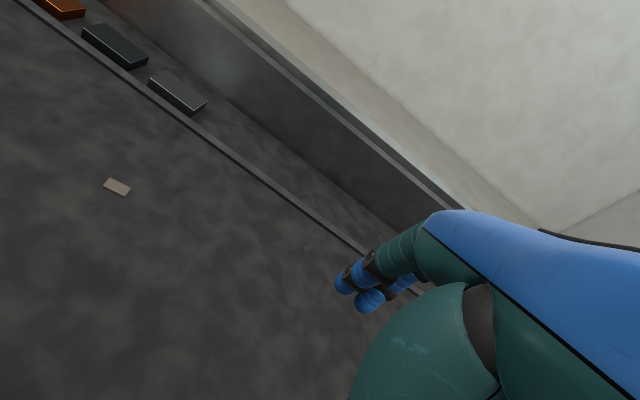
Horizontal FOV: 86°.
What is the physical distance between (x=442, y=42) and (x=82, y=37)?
14.447ft

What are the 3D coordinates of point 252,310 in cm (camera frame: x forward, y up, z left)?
(51.8, -16.7, 10.2)

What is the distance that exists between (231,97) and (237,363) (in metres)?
0.578

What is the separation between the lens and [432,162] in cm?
412.1

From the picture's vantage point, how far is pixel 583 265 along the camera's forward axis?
62 mm

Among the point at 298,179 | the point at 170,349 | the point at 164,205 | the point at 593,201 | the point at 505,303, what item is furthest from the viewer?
the point at 593,201

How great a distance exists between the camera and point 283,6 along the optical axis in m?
4.251

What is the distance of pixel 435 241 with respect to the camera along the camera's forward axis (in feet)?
0.365

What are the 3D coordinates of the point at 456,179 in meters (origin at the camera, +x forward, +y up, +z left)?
(4.286, 0.257, -1.710)

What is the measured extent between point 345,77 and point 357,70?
0.556m

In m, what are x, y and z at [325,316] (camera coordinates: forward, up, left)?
(0.596, -0.203, -0.010)

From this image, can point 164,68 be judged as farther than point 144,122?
Yes

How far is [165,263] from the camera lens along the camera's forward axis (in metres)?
0.480

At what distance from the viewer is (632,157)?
4.496 metres

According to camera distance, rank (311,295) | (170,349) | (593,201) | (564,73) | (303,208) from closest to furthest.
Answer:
(170,349)
(311,295)
(303,208)
(564,73)
(593,201)

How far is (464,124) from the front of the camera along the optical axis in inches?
186.32

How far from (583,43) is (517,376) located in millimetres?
5208

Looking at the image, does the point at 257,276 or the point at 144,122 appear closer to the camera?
the point at 257,276

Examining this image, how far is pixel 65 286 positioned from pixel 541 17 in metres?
4.959

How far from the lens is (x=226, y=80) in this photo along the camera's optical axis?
0.776 metres

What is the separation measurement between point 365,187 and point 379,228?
0.112m

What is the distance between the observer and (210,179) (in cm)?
62.5
